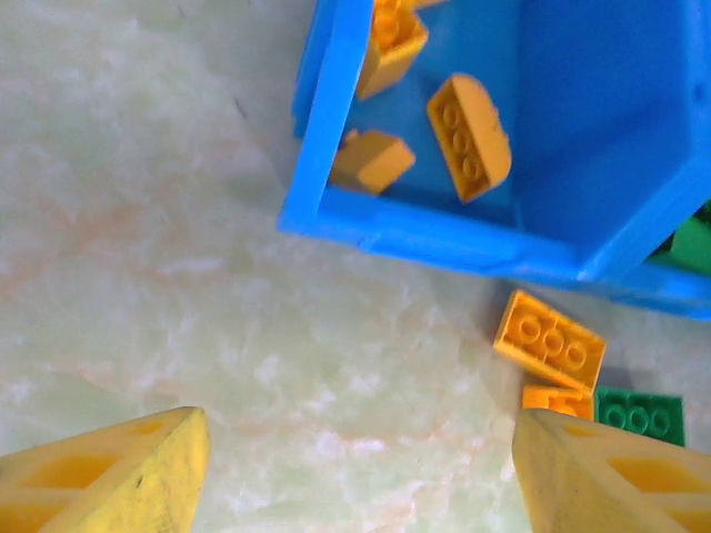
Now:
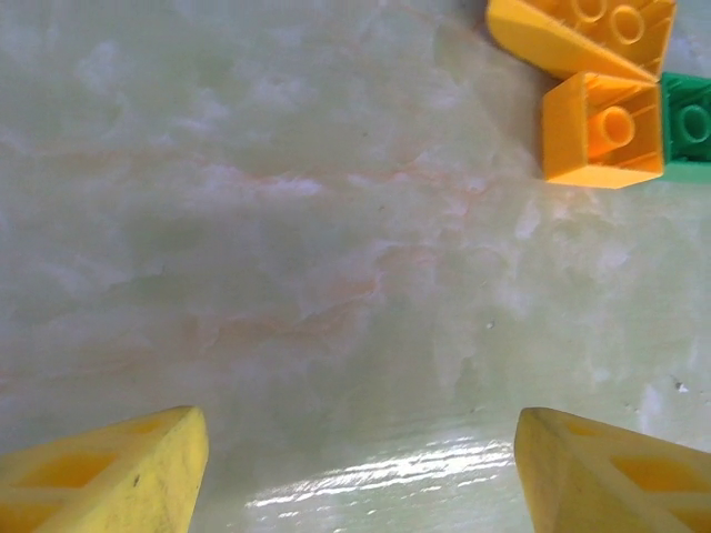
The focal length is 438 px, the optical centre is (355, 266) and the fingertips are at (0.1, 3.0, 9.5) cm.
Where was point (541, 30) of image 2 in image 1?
[522, 359]
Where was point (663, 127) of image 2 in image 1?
[595, 419]
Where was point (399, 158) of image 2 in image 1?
[432, 425]
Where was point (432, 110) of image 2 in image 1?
[455, 393]
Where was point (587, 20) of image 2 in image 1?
[551, 354]
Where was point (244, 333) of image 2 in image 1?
out of view
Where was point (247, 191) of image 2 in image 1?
[341, 448]
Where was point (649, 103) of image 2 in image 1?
[587, 405]
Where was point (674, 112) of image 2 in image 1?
[603, 410]
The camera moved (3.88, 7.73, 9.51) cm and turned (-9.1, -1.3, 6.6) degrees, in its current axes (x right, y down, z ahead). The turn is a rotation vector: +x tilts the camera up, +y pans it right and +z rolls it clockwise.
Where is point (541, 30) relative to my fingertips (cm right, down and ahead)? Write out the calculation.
In image 1: (522, 359)
Lens distortion: small
Without the rotation = (522, 359) rotated by (9.1, 1.3, -6.6) degrees = (536, 269)
Shift in y = 269 − 30 = 239 px
Pixels from centre = 269 − 266 = 3 px
Depth = (focal length × move down − pixels from centre × move ahead) / shift = (438 × 7.73 − 3 × 9.51) / 239 = (3385.74 − 28.53) / 239 = 3357.21 / 239 = 14.0 cm
Right of the camera ≈ 6.1 cm
Down from the camera ≈ -7.6 cm
From the fingertips = (right, down, depth) − fingertips = (6.1, -7.6, 14.0) − (0.1, 3.0, 9.5) = (6.0, -10.6, 4.5) cm
Would the fingertips close on that exact spot? no
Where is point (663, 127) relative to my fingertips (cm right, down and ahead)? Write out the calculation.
In image 1: (595, 419)
Lens distortion: small
Without the rotation = (595, 419) rotated by (9.1, 1.3, -6.6) degrees = (611, 318)
Shift in y = 318 − 127 = 191 px
Pixels from centre = 318 − 266 = 52 px
Depth = (focal length × move down − pixels from centre × move ahead) / shift = (438 × 7.73 − 52 × 9.51) / 191 = (3385.74 − 494.52) / 191 = 2891.22 / 191 = 15.1 cm
Right of the camera = (x − centre x) × depth / focal length = (663 − 355) × 15.1 / 438 = 10.6 cm
Down from the camera = (y − centre y) × depth / focal length = (127 − 266) × 15.1 / 438 = -4.8 cm
From the fingertips = (right, down, depth) − fingertips = (10.6, -4.8, 15.1) − (0.1, 3.0, 9.5) = (10.5, -7.8, 5.6) cm
Would the fingertips close on that exact spot? no
